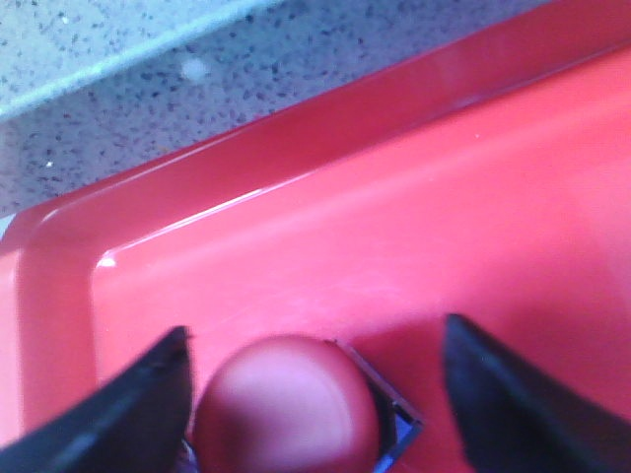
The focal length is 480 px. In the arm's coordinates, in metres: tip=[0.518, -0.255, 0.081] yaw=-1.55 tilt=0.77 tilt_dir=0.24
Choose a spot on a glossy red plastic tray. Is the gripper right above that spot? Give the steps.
Glossy red plastic tray: at (345, 197)
Going straight down, the gripper lands at: (324, 358)
Gap right in the picture: about -0.002 m
Gap up in the picture: about 0.067 m
Picture right, in the arm's axes = (cos(yaw), sin(yaw)) = (cos(-1.55), sin(-1.55)) = (0.021, -1.000)
Picture up, in the arm's axes = (-sin(yaw), cos(yaw)) = (1.000, 0.021)
Move = gap right * picture right + gap up * picture up = -0.002 * (0.021, -1.000) + 0.067 * (1.000, 0.021) = (0.067, 0.003) m
Goal = tip + move = (0.518, -0.255) + (0.067, 0.003) = (0.585, -0.252) m
Length of the move = sqrt(0.067^2 + 0.003^2) = 0.067 m
Lined up (within 0.02 m)? 0.067 >= 0.02, so no
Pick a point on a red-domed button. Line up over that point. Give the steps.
Red-domed button: at (285, 410)
Going straight down, the gripper lands at: (324, 358)
Gap right in the picture: about -0.003 m
Gap up in the picture: about -0.012 m
Picture right, in the arm's axes = (cos(yaw), sin(yaw)) = (cos(-1.55), sin(-1.55)) = (0.021, -1.000)
Picture up, in the arm's axes = (-sin(yaw), cos(yaw)) = (1.000, 0.021)
Move = gap right * picture right + gap up * picture up = -0.003 * (0.021, -1.000) + (-0.012) * (1.000, 0.021) = (-0.012, 0.003) m
Goal = tip + move = (0.518, -0.255) + (-0.012, 0.003) = (0.506, -0.252) m
Length of the move = sqrt((-0.012)^2 + 0.003^2) = 0.012 m
Lined up already (within 0.02 m)? 0.012 < 0.02, so yes
